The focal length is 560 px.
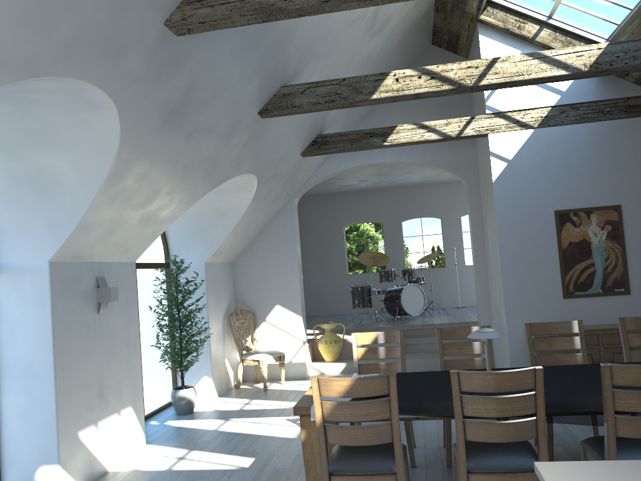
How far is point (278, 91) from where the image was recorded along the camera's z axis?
17.0 ft

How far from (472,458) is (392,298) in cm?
798

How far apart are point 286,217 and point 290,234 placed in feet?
0.87

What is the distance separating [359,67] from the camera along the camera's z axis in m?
6.50

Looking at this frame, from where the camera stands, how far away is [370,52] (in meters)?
6.42

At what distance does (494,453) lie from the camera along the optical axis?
306cm

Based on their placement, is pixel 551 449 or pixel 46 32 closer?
pixel 46 32

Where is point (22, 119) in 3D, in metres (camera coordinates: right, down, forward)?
(-1.93, -0.78, 3.60)

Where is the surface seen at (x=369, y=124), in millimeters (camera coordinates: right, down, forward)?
(725, -1727, 8299)

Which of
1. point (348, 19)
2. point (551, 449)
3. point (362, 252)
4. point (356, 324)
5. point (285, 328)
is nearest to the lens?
point (551, 449)

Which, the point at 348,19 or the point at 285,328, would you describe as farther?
the point at 285,328

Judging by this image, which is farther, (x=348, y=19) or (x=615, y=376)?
(x=348, y=19)

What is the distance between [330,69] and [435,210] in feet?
25.8

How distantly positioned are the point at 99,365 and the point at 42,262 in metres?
1.07

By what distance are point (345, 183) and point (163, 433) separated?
7426 mm

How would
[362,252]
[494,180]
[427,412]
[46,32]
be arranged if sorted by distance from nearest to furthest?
[46,32]
[427,412]
[494,180]
[362,252]

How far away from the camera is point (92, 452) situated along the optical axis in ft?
15.0

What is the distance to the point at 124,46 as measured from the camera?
3152mm

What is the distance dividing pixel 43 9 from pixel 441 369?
3.87 m

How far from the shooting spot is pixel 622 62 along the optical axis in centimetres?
469

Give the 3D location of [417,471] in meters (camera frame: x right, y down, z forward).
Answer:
(0.74, 1.76, 4.24)

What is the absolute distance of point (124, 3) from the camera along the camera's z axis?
2.91 m

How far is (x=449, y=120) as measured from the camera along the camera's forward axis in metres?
6.86
